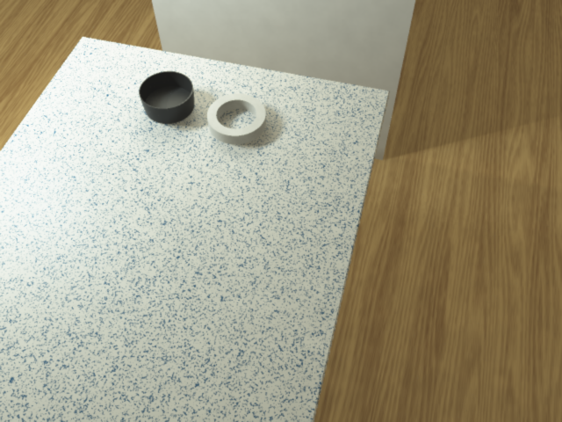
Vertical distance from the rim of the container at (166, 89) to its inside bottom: 36 mm
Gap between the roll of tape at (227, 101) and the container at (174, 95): 37 mm
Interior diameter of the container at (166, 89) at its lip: 100 mm
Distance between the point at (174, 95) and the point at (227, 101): 115 mm
